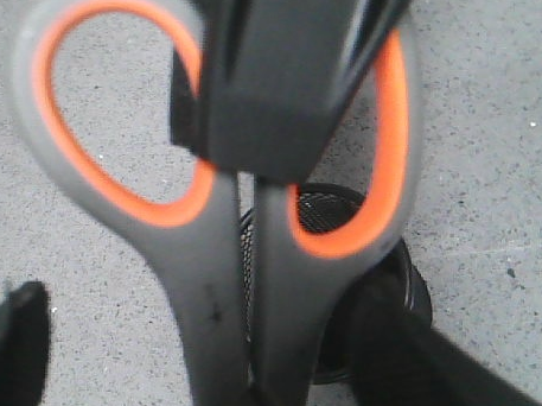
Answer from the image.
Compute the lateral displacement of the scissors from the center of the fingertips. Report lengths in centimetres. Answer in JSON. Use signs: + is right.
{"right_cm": -0.3}
